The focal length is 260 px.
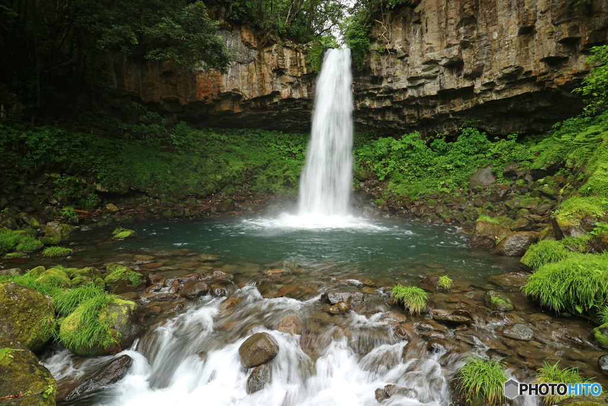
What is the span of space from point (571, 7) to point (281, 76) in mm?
13405

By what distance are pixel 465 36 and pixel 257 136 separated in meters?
13.5

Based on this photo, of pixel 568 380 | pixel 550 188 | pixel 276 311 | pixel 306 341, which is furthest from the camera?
pixel 550 188

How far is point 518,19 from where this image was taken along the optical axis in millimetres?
11555

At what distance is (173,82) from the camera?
53.4 feet

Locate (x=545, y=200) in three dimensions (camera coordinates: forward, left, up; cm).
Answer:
(961, -887, 11)

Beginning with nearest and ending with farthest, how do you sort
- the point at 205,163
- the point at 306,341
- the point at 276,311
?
the point at 306,341
the point at 276,311
the point at 205,163

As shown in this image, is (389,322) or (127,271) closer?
(389,322)

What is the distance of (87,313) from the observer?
396 cm

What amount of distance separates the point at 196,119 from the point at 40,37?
7859mm

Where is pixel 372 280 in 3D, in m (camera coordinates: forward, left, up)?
(6.21, -1.62, -1.83)

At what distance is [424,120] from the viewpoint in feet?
52.5

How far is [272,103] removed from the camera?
17016 millimetres

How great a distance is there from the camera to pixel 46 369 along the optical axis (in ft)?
10.3

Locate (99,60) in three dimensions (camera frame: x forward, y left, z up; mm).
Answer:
(15055, 11742, 8146)

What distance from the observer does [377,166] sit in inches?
663

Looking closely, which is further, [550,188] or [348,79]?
[348,79]

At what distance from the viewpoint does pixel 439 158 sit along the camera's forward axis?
15.5 metres

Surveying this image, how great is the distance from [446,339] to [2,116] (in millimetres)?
17245

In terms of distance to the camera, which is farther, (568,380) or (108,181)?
(108,181)

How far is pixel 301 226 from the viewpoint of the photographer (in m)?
12.6

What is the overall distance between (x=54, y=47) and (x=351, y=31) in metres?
15.7

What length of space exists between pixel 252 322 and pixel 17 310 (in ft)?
10.7
